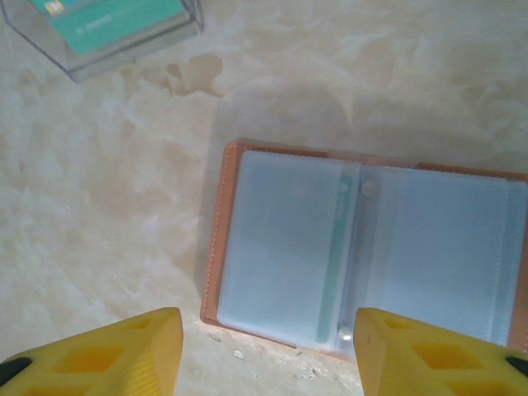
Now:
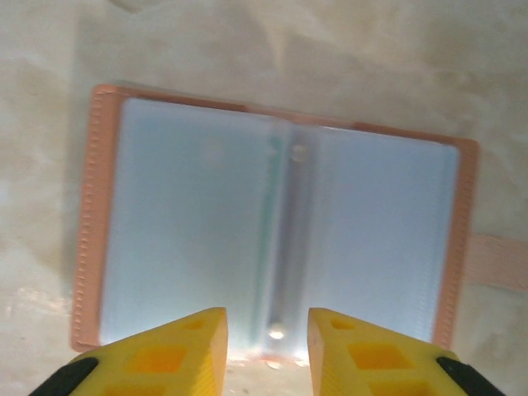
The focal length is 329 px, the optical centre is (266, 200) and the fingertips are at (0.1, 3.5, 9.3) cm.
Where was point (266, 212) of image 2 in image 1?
[337, 234]
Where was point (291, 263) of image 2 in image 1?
[360, 277]
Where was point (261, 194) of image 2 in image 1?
[334, 220]
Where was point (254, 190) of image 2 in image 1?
[329, 217]
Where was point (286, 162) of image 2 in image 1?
[356, 195]
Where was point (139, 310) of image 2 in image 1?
[243, 304]
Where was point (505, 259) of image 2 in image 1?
out of view
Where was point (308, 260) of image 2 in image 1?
[370, 274]
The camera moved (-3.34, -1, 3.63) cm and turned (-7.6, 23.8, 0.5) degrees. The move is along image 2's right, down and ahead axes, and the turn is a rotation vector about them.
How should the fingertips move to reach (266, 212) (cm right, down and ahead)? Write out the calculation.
Match in image 1: (337, 234)
Lens distortion: small
Without the rotation = (337, 234) rotated by (7.6, -23.8, -0.5) degrees = (198, 190)
Disparity in x = 198 - 266 = -68 px
Pixels from centre = 198 - 266 = -68 px
Depth = (focal length × move right - pixels from centre × move ahead) / disparity = (329 × (-3.34) - (-68) × 3.63) / (-68) = (-1098.86 - (-246.84)) / (-68) = -852.02 / (-68) = 12.5 cm
Right of the camera = (x - centre x) × depth / focal length = (266 - 266) × 12.5 / 329 = 0.0 cm
Down from the camera = (y - centre y) × depth / focal length = (212 - 200) × 12.5 / 329 = 0.5 cm
Offset = (right, down, depth) - fingertips = (0.0, 0.5, 12.5) - (0.1, 3.5, 9.3) = (-0.1, -3.0, 3.2) cm
Between the fingers? no
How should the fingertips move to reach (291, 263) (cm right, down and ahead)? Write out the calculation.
Match in image 1: (360, 277)
Lens distortion: small
Without the rotation = (360, 277) rotated by (7.6, -23.8, -0.5) degrees = (220, 230)
Disparity in x = 220 - 291 = -71 px
Pixels from centre = 220 - 266 = -46 px
Depth = (focal length × move right - pixels from centre × move ahead) / disparity = (329 × (-3.34) - (-46) × 3.63) / (-71) = (-1098.86 - (-166.98)) / (-71) = -931.88 / (-71) = 13.1 cm
Right of the camera = (x - centre x) × depth / focal length = (291 - 266) × 13.1 / 329 = 1.0 cm
Down from the camera = (y - centre y) × depth / focal length = (263 - 200) × 13.1 / 329 = 2.5 cm
Offset = (right, down, depth) - fingertips = (1.0, 2.5, 13.1) - (0.1, 3.5, 9.3) = (0.9, -1.0, 3.8) cm
Between the fingers? no
